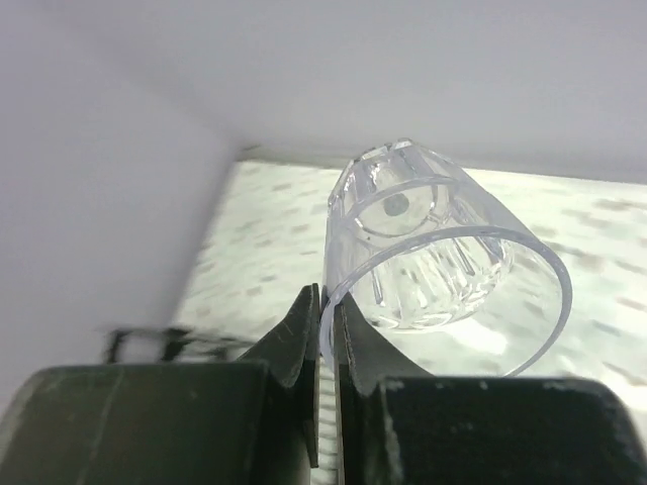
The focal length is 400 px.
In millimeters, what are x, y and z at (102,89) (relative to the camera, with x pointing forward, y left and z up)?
(676, 393, 274)

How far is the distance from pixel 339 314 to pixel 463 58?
12.32 inches

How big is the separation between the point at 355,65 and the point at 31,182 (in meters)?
0.562

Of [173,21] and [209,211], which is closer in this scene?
[173,21]

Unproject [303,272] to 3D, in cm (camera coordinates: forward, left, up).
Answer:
(67.2, 4.7, -4.0)

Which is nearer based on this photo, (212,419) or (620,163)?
(212,419)

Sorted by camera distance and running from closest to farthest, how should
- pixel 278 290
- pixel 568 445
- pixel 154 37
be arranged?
pixel 568 445 → pixel 154 37 → pixel 278 290

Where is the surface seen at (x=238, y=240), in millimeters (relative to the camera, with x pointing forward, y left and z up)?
(823, 193, 16)

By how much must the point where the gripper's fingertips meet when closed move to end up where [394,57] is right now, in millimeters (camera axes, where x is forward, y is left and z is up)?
(232, -62, 203)

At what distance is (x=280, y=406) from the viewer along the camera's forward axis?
0.046m

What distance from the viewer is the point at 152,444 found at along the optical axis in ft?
0.100

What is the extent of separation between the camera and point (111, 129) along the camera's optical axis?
699 millimetres

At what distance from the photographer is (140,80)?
0.713m

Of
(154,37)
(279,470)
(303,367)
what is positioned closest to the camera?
(279,470)

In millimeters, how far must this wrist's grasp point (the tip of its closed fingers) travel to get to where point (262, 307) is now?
580

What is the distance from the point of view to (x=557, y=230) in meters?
0.436

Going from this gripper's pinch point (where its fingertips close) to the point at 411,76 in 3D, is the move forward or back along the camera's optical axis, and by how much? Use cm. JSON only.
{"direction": "forward", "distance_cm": 25.2}

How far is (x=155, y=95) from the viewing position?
0.736 metres

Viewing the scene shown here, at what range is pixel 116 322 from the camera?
0.784 m

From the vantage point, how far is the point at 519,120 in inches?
15.68

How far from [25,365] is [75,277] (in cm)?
17.3

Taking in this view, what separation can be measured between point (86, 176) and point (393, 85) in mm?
562

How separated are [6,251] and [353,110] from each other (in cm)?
59.8

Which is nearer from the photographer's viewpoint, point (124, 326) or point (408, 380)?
point (408, 380)

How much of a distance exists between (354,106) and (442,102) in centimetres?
13.6

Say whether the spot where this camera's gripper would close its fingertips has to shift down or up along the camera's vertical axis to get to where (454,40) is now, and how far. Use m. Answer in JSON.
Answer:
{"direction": "up", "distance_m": 0.189}

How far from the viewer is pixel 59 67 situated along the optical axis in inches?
24.73
